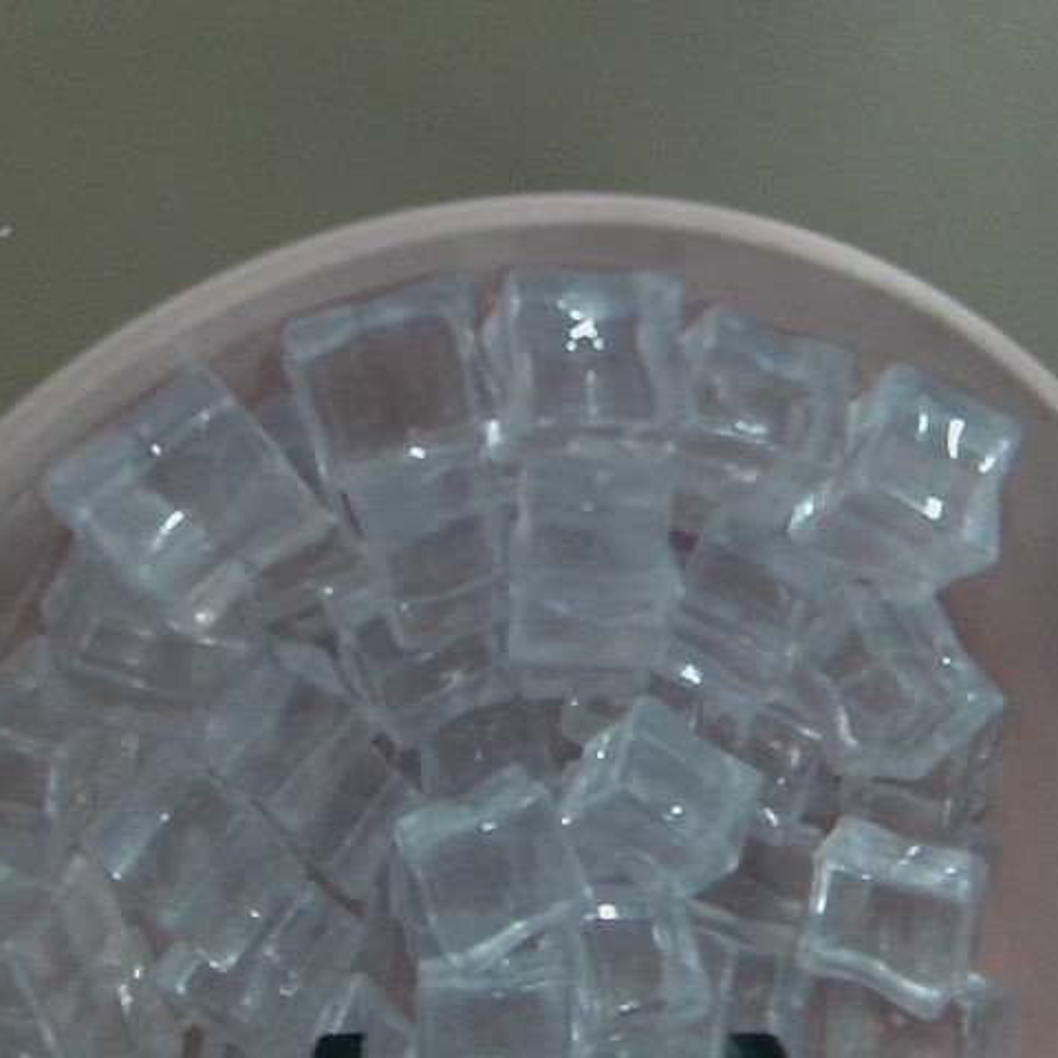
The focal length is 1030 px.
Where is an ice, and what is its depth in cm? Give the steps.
Pixel: (898, 902)
Edges: (811, 894), (973, 944)
Size in the image = √((973 - 811)² + (944 - 894)²) = 170 px
True size ≈ 3.0 cm
Depth = focal length · true size / size in the image = 1030 · 3.0 / 170 = 18.2 cm
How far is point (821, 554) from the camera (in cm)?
15.1
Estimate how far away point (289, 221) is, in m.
0.207
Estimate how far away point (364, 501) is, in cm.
13.7
